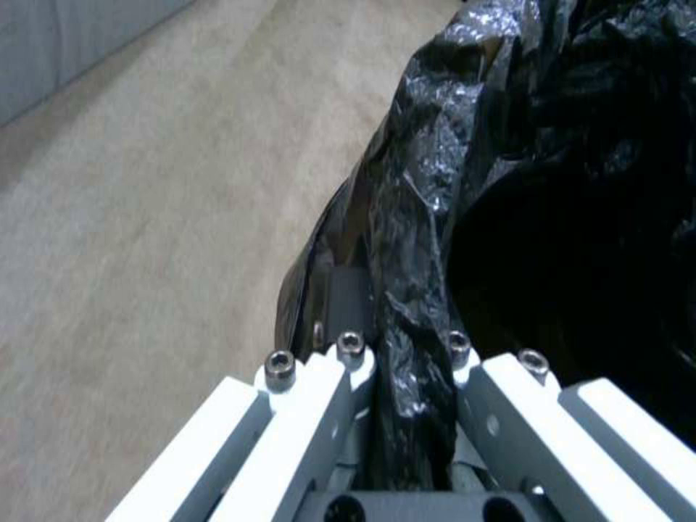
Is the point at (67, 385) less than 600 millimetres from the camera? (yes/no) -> Yes
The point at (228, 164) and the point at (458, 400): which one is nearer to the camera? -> The point at (458, 400)
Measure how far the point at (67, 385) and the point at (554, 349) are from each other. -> Approx. 460 millimetres
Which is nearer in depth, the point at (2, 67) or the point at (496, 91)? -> The point at (496, 91)
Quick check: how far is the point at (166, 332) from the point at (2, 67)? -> Approx. 316 millimetres
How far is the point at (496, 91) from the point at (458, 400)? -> Approx. 78 millimetres
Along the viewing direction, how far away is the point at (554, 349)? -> Approx. 235 millimetres
